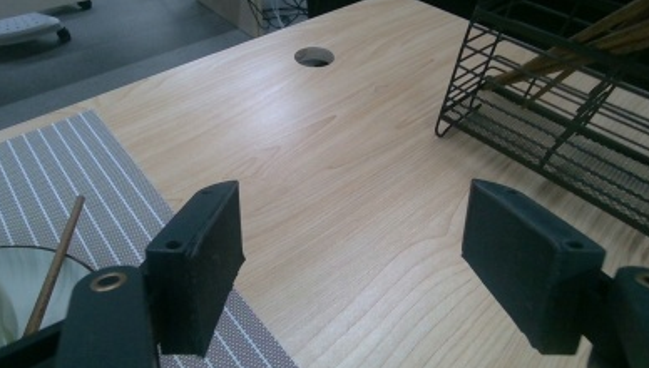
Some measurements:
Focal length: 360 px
Which of the brown chopstick seen at (56, 263) and the spot at pixel (268, 61) is at the front, depth-wise? Answer: the brown chopstick seen at (56, 263)
Which has more distance from the camera: the spot at pixel (347, 367) or the spot at pixel (129, 251)? Answer: the spot at pixel (129, 251)
How far does the camera sit from the spot at pixel (156, 173)? Answer: 30.7cm
camera to the spot at pixel (532, 363) distance pls Answer: 22.0cm
distance from camera to the spot at pixel (84, 271)? Answer: 20.9cm
Can you tell if the spot at pixel (111, 51) is more than 200cm away from the camera? Answer: no
